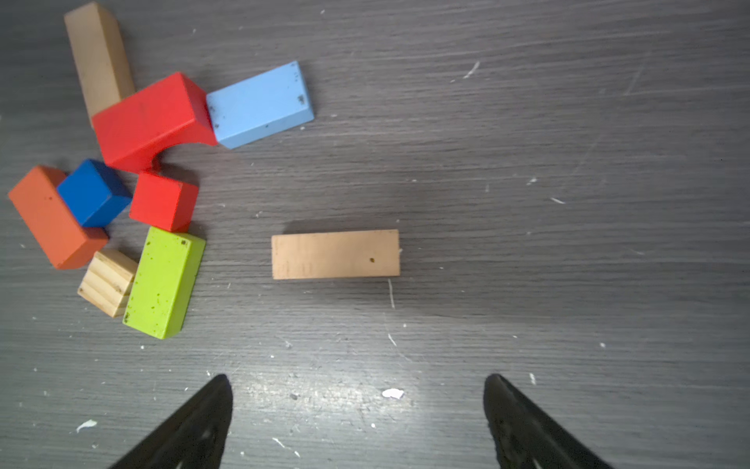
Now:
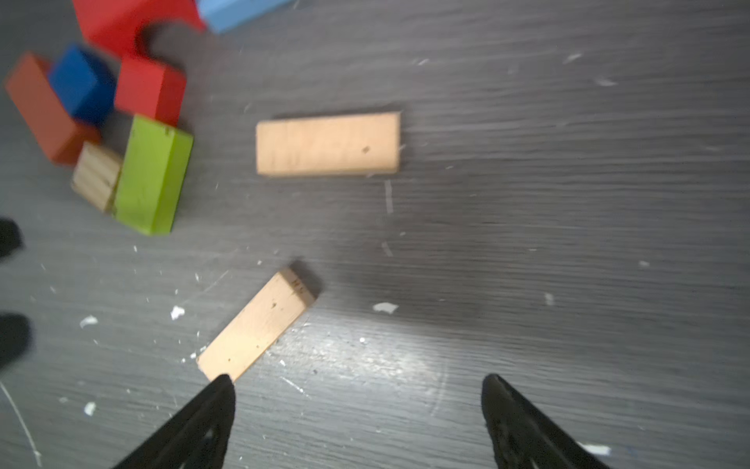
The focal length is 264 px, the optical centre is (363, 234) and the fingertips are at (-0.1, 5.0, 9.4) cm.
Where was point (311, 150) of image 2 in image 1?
[323, 260]
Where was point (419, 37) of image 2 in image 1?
[409, 160]
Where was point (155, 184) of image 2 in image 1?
[170, 290]
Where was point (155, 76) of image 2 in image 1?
[172, 192]
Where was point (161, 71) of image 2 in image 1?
[178, 187]
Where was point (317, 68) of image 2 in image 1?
[323, 182]
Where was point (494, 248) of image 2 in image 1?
[484, 336]
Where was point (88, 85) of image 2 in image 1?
[101, 198]
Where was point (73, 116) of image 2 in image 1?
[83, 225]
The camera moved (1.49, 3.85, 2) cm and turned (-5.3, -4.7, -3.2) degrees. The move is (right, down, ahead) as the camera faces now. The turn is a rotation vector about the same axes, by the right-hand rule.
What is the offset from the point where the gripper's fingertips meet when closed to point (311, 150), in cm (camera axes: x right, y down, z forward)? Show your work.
Same point in image 1: (323, 260)
Lens distortion: small, but non-square pixels can throw off triangulation
Depth ~ 13.1 cm
Right of the camera ~ -2.5 cm
Down from the camera ~ -3.9 cm
Offset = (right, down, depth) - fingertips = (-2.5, -3.9, 13.1) - (-0.1, 5.0, 9.4) = (-2.4, -8.9, 3.7) cm
Between the fingers? no
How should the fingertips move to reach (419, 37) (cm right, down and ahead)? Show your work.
Same point in image 1: (409, 160)
Lens distortion: small
Corrected for the turn = (409, 160) rotated by (5.3, 4.7, 3.2) degrees = (439, 135)
Shift in y = 135 - 37 = 98 px
Pixels from centre = 135 - 234 = -99 px
Depth = (focal length * move down - pixels from centre * move ahead) / shift = (264 * 3.85 - (-99) * 2) / 98 = (1016.4 - (-198)) / 98 = 1214.4 / 98 = 12.4 cm
Right of the camera ~ 2.7 cm
Down from the camera ~ -8.7 cm
Offset = (right, down, depth) - fingertips = (2.7, -8.7, 12.4) - (-0.1, 5.0, 9.4) = (2.8, -13.7, 3.0) cm
Between the fingers? no
